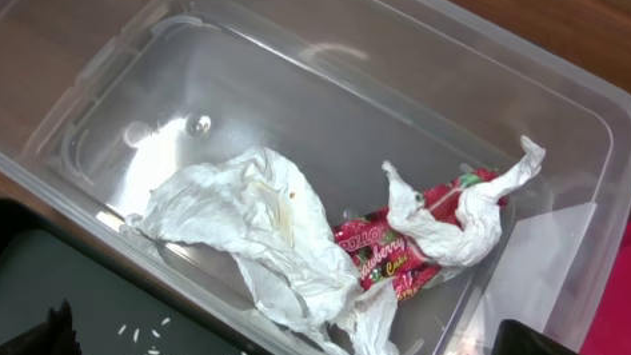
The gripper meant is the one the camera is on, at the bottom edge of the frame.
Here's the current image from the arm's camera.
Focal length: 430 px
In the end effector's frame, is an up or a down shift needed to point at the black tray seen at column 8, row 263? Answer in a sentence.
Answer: Move down.
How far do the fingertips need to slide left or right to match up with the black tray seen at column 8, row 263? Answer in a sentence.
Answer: I'd say 18cm left.
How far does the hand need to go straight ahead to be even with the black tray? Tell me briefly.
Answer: The black tray: 15cm.
